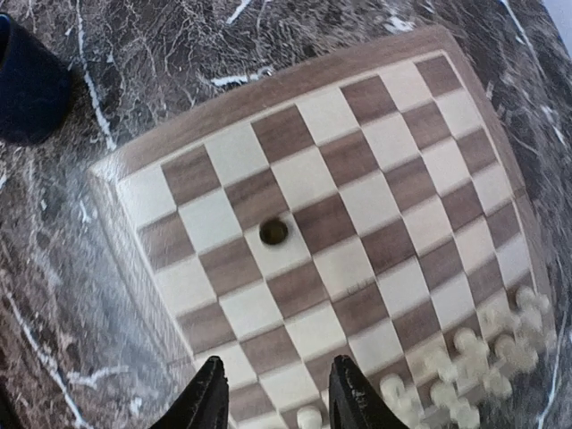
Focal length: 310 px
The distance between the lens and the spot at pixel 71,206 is 7.9 inches.
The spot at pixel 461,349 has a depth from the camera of 6.9 inches.
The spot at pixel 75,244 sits 7.9 inches from the camera.
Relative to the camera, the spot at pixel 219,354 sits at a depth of 6.9 inches.
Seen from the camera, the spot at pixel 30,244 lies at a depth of 7.9 inches.
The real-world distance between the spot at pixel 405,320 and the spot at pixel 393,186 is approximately 3.4 inches.
